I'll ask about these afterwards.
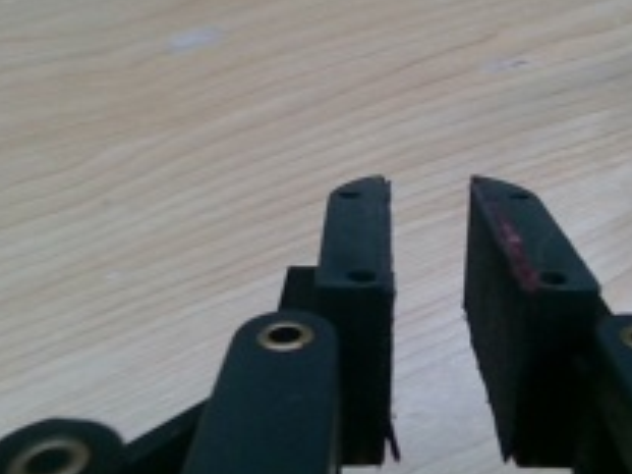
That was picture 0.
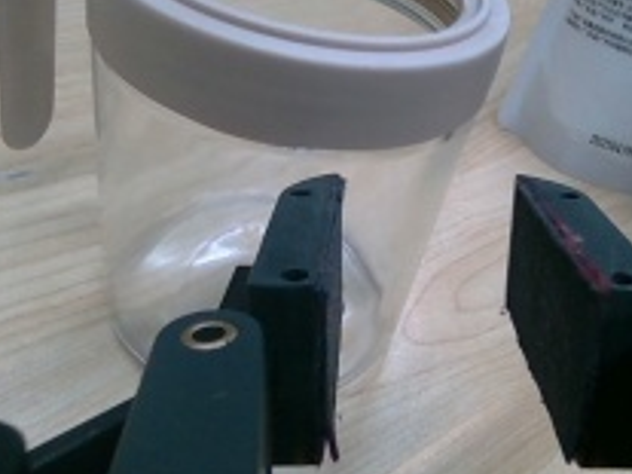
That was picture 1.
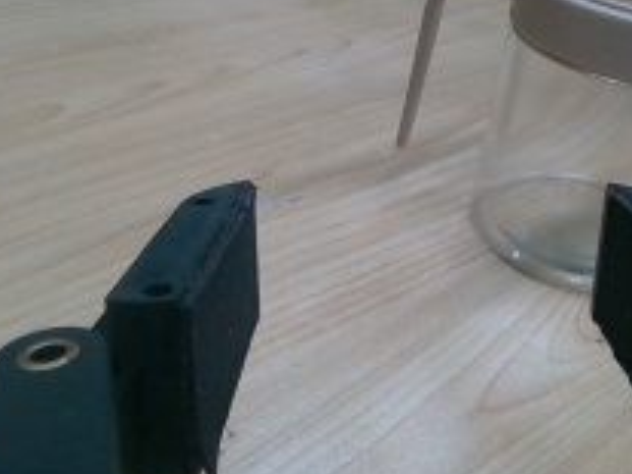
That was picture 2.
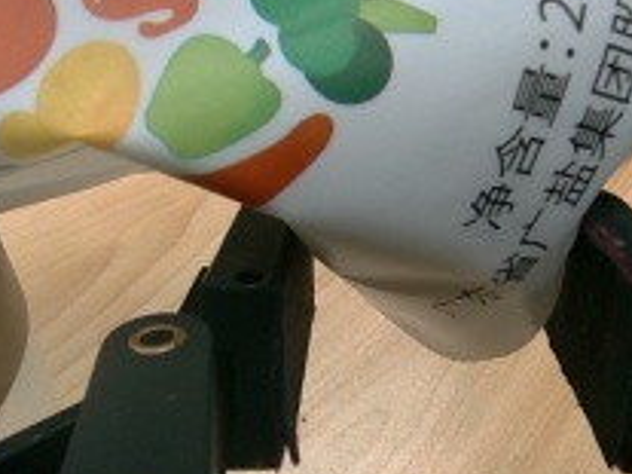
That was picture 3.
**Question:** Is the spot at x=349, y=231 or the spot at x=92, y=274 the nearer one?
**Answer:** The spot at x=349, y=231.

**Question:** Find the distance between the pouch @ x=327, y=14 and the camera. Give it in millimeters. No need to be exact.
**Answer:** 57 mm.

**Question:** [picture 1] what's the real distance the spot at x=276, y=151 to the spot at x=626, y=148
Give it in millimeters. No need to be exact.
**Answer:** 185 mm.

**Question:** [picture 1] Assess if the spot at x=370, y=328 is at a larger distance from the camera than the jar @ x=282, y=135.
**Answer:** Yep.

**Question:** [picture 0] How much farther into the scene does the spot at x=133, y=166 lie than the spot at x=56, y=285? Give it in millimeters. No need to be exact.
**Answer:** 30 mm.

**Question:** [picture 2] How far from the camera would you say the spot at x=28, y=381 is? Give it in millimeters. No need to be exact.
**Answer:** 65 mm.

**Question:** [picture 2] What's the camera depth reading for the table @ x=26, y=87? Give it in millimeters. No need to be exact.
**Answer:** 308 mm.

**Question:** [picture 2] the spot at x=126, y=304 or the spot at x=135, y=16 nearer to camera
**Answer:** The spot at x=126, y=304.

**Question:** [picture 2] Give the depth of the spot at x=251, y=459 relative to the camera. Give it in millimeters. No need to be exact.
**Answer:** 164 mm.

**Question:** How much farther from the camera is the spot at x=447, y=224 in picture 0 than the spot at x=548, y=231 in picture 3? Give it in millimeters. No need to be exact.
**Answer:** 123 mm.

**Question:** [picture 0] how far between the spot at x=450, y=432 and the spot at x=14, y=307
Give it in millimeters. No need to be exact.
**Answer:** 122 mm.

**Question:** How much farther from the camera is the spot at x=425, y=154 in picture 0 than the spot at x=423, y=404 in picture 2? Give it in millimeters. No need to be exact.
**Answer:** 35 mm.

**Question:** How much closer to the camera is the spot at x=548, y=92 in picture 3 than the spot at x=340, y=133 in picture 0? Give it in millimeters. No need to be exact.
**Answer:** 163 mm.

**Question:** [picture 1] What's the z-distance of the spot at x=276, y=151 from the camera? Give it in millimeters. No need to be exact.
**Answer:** 108 mm.

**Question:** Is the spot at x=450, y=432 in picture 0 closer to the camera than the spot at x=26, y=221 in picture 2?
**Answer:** Yep.

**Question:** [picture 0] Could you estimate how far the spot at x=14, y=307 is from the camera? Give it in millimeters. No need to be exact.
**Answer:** 189 mm.

